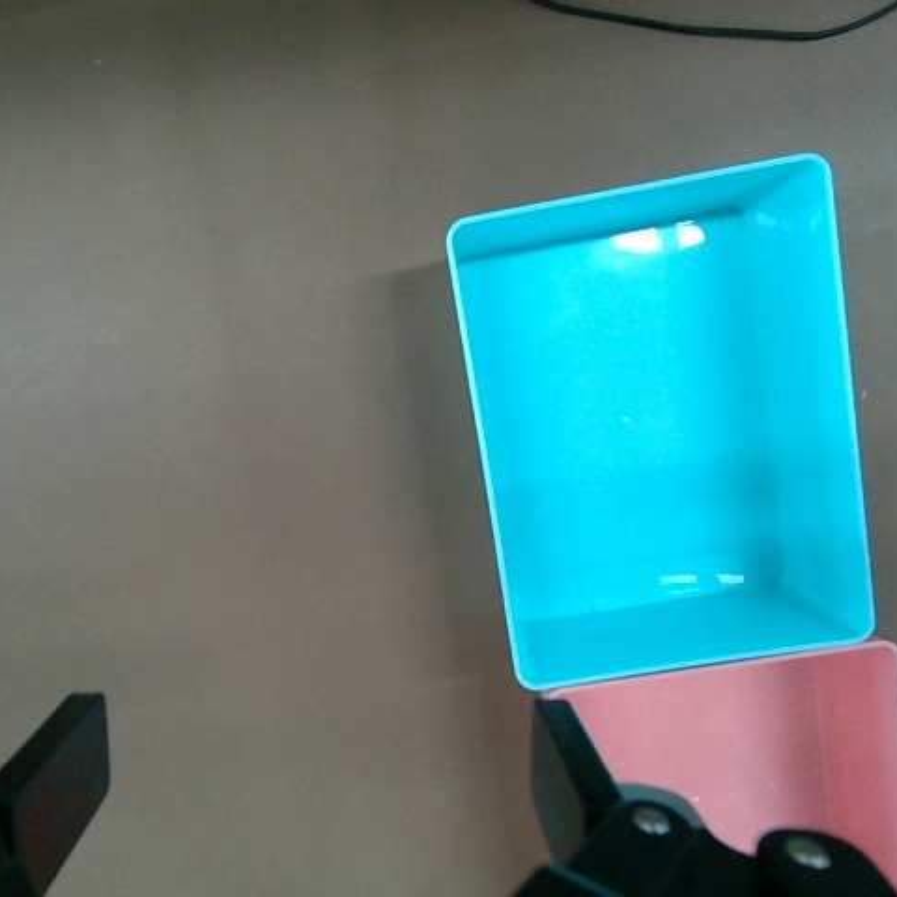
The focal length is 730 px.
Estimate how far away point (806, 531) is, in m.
0.52
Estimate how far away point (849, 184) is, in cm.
53.0
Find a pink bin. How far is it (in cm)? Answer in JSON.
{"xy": [774, 742], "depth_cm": 58.5}
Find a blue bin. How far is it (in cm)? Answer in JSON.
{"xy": [654, 331], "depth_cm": 55.4}
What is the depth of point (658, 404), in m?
0.56
